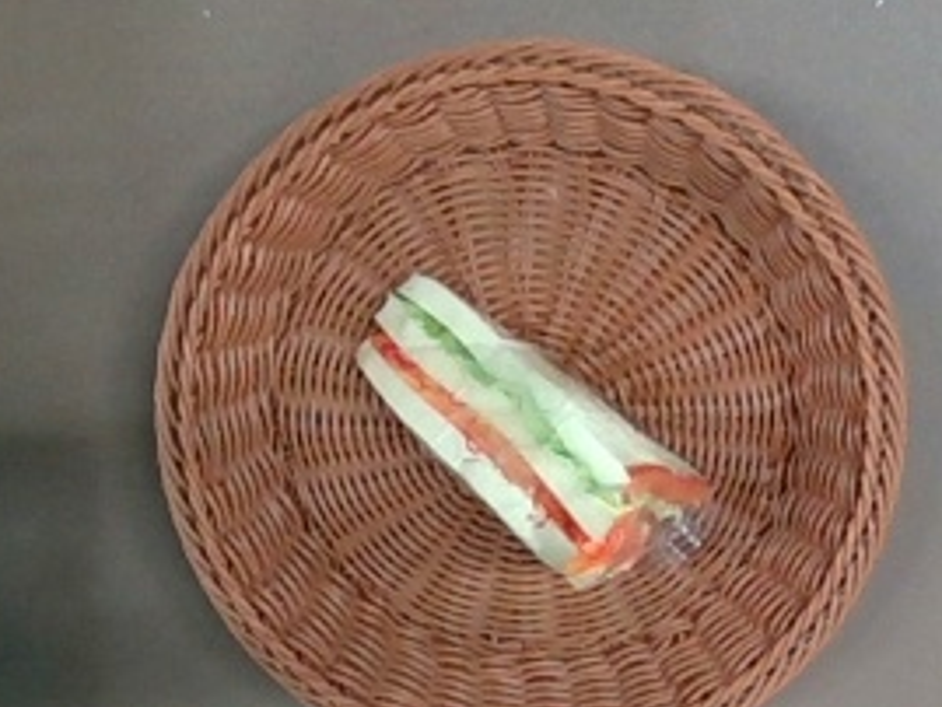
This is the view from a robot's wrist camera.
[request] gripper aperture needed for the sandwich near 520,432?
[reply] Somewhere near 5.3 centimeters.
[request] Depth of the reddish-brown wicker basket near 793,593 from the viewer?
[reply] That's 56.3 centimeters.
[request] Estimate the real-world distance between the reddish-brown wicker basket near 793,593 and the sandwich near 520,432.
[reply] Looks like 14.5 centimeters.
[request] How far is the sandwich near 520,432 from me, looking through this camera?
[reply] The depth is 49.1 centimeters.
